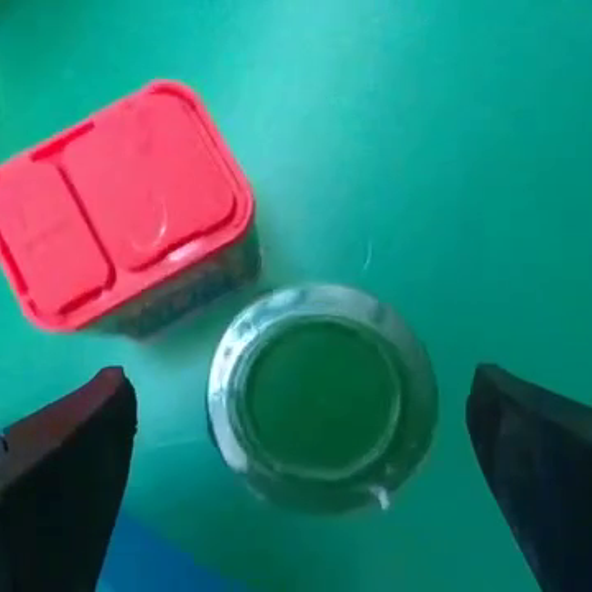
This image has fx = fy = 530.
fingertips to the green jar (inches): 0.3
